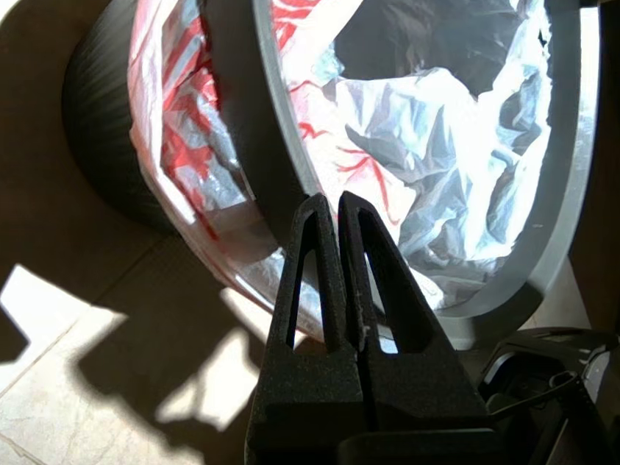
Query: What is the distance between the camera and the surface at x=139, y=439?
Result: 41 centimetres
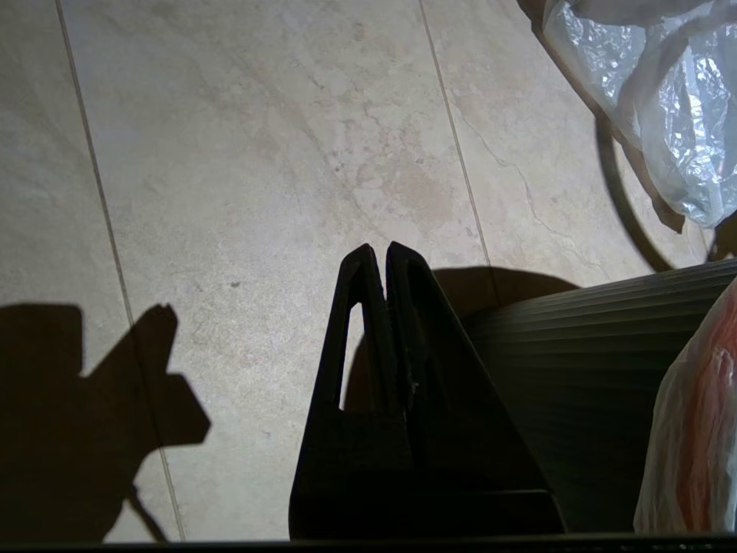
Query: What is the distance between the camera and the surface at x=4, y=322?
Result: 30 centimetres
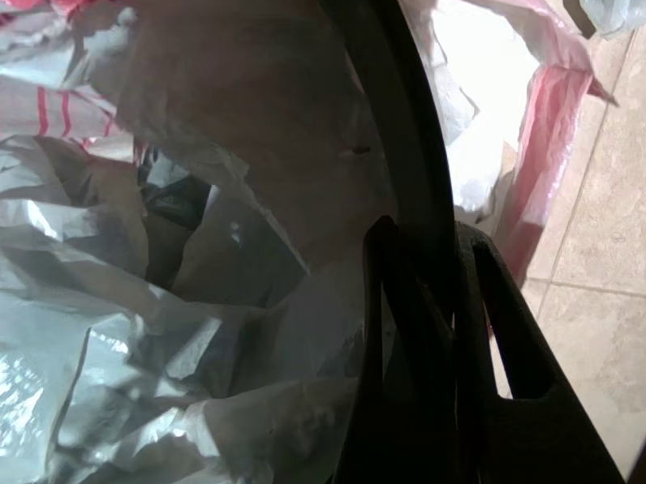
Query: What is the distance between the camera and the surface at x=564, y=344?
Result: 46 centimetres
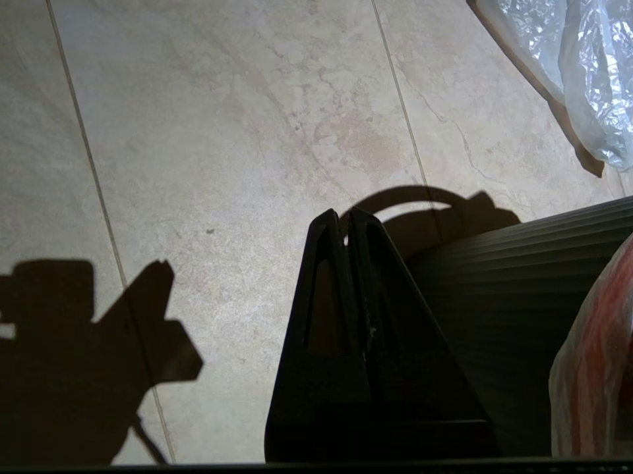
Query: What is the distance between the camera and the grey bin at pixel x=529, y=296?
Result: 26 centimetres
